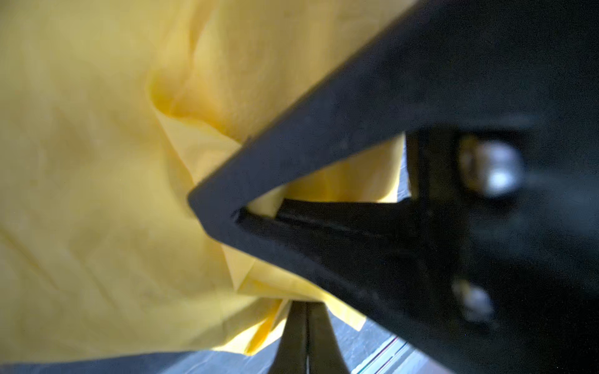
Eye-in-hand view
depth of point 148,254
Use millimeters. 61mm
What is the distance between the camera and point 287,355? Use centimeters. 6.1cm
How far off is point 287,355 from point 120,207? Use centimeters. 5.9cm
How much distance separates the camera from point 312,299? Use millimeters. 83mm
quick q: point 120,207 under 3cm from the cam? no
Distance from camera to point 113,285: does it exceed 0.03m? yes
